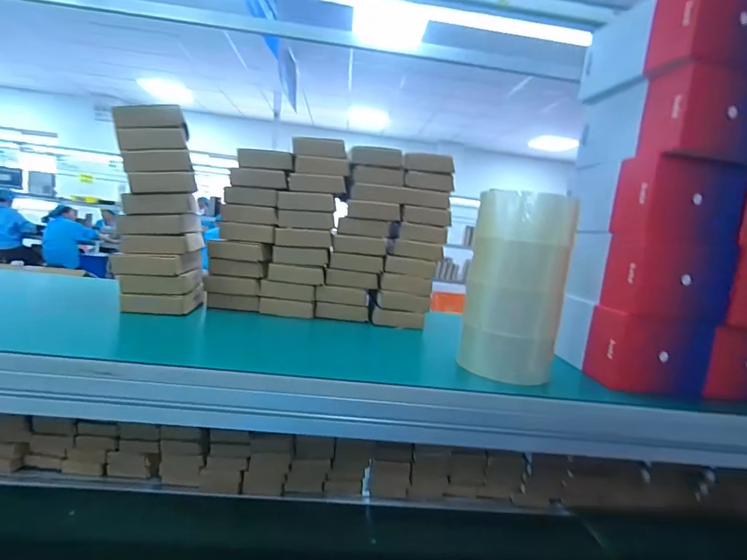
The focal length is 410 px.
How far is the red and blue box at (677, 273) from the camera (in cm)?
47.1
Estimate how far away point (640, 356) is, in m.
0.452
